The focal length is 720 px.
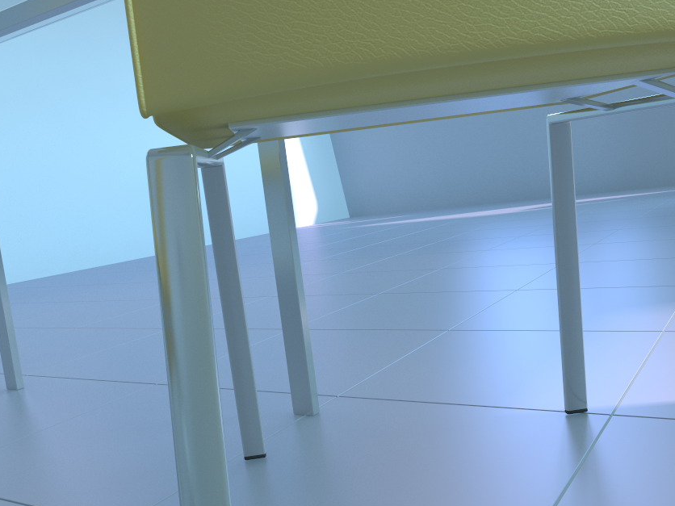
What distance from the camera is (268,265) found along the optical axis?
290cm

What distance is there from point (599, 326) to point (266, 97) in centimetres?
97

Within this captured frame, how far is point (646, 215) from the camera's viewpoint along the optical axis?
3026mm

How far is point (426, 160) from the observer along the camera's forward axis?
5680 millimetres

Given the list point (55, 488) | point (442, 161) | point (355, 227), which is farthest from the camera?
point (442, 161)

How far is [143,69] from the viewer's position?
1.13 feet

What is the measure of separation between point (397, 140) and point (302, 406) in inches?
198

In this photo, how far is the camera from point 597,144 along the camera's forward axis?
501cm

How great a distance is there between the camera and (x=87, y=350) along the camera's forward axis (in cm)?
153

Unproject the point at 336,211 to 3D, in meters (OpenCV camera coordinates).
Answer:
(-0.01, -0.35, 5.97)

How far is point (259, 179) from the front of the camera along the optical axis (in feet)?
17.0

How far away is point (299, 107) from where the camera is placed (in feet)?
1.32

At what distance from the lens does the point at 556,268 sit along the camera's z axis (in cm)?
78

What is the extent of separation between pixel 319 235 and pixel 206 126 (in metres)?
3.89

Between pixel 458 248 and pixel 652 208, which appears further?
pixel 652 208

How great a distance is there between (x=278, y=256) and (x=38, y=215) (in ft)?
10.6

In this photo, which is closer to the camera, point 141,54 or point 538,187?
point 141,54

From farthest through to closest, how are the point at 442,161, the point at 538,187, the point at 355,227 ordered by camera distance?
1. the point at 442,161
2. the point at 538,187
3. the point at 355,227

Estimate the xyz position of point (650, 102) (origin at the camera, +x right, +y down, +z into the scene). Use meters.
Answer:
(0.23, -0.11, 0.54)

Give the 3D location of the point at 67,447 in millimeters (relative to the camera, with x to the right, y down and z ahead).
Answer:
(-342, 246, 892)

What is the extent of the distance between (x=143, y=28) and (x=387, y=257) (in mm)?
2299

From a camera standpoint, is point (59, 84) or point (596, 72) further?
point (59, 84)

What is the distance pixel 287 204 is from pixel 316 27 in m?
0.55
